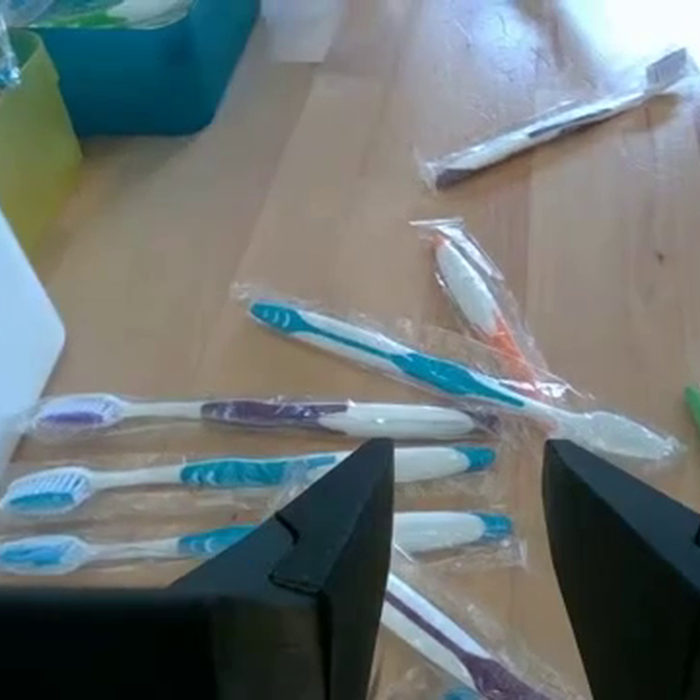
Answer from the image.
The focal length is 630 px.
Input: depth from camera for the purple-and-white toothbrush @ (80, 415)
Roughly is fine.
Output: about 25cm
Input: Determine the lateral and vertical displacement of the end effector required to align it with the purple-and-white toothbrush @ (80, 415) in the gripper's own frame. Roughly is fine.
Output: left 14cm, then down 5cm
